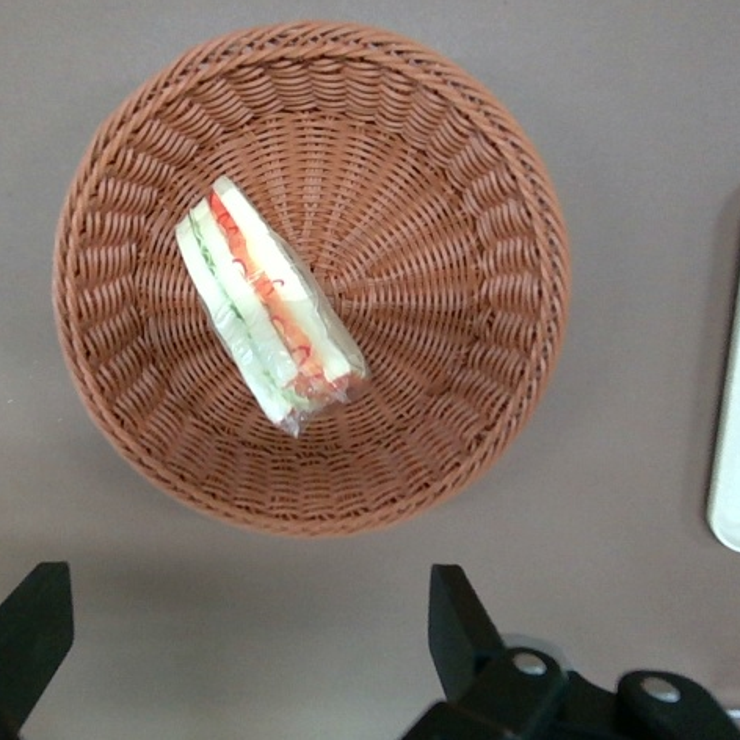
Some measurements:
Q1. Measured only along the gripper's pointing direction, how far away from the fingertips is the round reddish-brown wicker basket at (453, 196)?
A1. 22.8 centimeters

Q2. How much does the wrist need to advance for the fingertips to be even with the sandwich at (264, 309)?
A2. 15.3 centimeters

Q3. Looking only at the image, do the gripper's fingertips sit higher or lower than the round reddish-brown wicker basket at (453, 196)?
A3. lower

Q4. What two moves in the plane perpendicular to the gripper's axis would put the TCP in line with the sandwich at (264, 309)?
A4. 0.5 centimeters left, 6.2 centimeters up

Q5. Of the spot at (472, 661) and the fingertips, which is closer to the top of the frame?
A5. the fingertips

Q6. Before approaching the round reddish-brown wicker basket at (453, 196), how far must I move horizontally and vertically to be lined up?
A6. 10.6 centimeters right, 12.6 centimeters up

